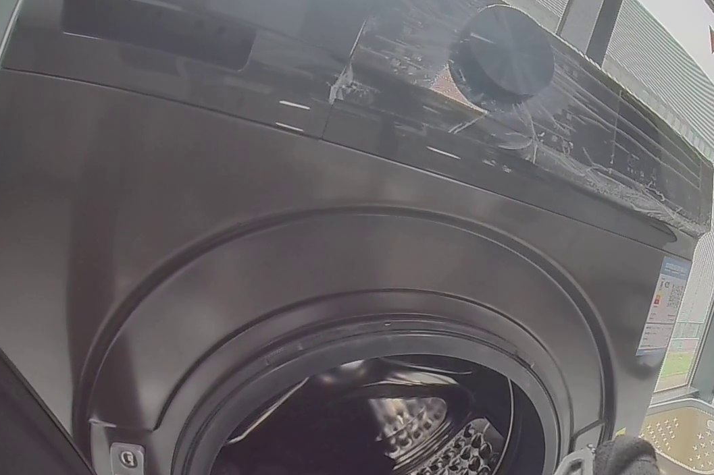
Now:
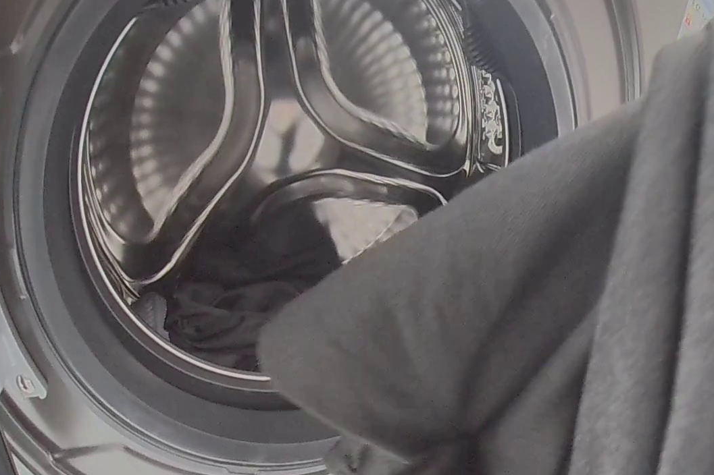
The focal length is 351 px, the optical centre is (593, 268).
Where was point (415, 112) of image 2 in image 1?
hidden
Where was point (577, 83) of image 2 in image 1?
[556, 391]
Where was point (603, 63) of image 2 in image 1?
[578, 369]
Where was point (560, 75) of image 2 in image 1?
[541, 395]
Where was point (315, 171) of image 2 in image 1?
[363, 379]
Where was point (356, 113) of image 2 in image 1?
hidden
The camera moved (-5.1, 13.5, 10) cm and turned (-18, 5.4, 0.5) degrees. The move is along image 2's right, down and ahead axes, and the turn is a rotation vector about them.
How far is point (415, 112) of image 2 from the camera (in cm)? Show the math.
Same point in image 1: hidden, so can't triangulate
Depth by eye ≈ 40.4 cm
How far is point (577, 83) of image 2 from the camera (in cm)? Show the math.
Same point in image 1: (556, 391)
Lens distortion: too large to triangulate
Depth by eye ≈ 21.6 cm
